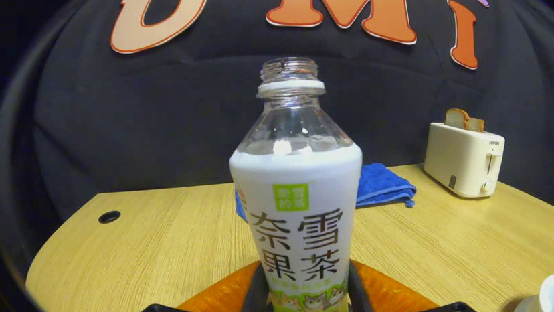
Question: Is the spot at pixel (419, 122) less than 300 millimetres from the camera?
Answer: no

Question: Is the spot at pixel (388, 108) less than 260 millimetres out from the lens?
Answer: no

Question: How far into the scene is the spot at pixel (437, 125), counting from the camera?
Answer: 416 millimetres

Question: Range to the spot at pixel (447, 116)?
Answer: 394 millimetres

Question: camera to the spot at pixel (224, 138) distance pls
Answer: 461 millimetres

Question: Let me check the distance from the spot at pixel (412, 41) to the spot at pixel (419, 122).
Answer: 257 millimetres

